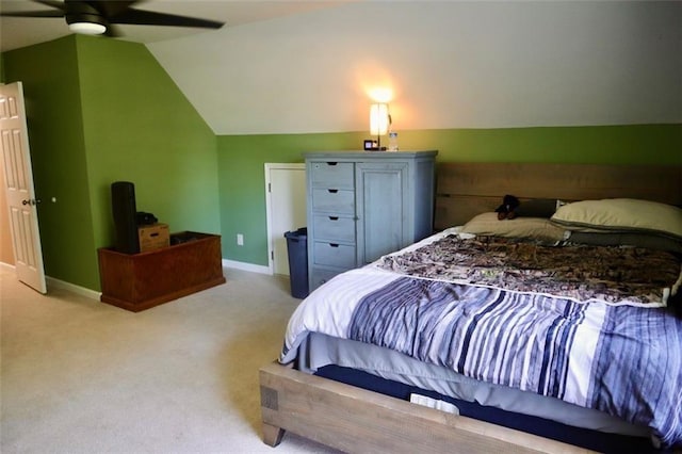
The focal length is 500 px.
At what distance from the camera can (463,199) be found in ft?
12.4

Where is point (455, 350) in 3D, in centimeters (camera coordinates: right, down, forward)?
(40, 43, 173)

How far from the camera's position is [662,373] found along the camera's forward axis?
1453 millimetres

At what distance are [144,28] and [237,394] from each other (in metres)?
2.76

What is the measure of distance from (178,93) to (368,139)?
1954 mm

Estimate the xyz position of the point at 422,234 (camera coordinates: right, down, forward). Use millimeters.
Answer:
(611, 60, 3725)

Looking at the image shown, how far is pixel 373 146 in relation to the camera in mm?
3861

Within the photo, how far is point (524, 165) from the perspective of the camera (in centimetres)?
353

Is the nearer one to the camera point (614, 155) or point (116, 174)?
point (614, 155)

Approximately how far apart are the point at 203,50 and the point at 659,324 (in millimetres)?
3764

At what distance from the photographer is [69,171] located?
4.25 metres

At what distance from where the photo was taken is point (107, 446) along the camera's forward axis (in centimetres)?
225

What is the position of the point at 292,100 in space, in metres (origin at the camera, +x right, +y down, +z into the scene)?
(-0.42, -1.09, 4.28)

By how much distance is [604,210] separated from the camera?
9.56 ft

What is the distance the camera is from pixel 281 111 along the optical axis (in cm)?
446

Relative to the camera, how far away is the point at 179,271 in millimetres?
4309

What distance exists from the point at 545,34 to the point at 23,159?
4.14 m

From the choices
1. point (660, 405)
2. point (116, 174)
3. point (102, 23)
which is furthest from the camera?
point (116, 174)

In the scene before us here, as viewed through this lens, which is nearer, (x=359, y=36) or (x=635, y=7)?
(x=635, y=7)

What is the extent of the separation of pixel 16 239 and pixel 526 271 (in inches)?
182

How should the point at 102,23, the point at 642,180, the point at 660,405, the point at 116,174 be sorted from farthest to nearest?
the point at 116,174 → the point at 642,180 → the point at 102,23 → the point at 660,405

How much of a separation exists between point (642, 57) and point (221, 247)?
375 cm
